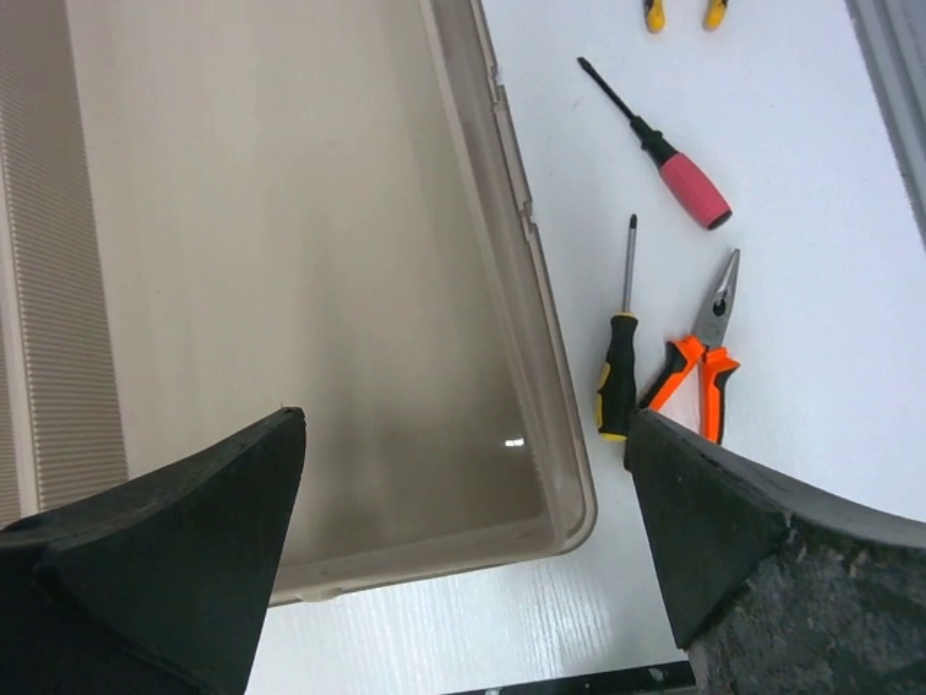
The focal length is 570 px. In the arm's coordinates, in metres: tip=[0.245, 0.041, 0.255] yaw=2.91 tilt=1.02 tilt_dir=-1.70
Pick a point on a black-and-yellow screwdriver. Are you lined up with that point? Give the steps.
Black-and-yellow screwdriver: pixel (615, 401)
Going straight down, the gripper lands at: (486, 423)
Error right in the picture ≈ 0.061 m
Error up in the picture ≈ 0.014 m
Picture right, in the arm's axes = (cos(yaw), sin(yaw)) = (cos(2.91), sin(2.91)) = (-0.973, 0.230)
Picture up, in the arm's axes = (-sin(yaw), cos(yaw)) = (-0.230, -0.973)
Move = error right × picture right + error up × picture up = 0.061 × (-0.973, 0.230) + 0.014 × (-0.230, -0.973) = (-0.063, 0.000) m
Goal = tip + move = (0.245, 0.041) + (-0.063, 0.000) = (0.182, 0.041) m
Length of the move = √((-0.063)² + 0.000²) = 0.063 m
Lined up (within 0.02 m)? 0.063 ≥ 0.02, so no
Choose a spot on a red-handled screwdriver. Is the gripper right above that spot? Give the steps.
Red-handled screwdriver: pixel (689, 184)
Going straight down, the gripper lands at: (486, 423)
Error right in the picture ≈ 0.115 m
Error up in the picture ≈ 0.158 m
Picture right, in the arm's axes = (cos(yaw), sin(yaw)) = (cos(2.91), sin(2.91)) = (-0.973, 0.230)
Picture up, in the arm's axes = (-sin(yaw), cos(yaw)) = (-0.230, -0.973)
Move = error right × picture right + error up × picture up = 0.115 × (-0.973, 0.230) + 0.158 × (-0.230, -0.973) = (-0.148, -0.127) m
Goal = tip + move = (0.245, 0.041) + (-0.148, -0.127) = (0.097, -0.086) m
Length of the move = √((-0.148)² + (-0.127)²) = 0.195 m
Lined up (within 0.02 m)? 0.195 ≥ 0.02, so no
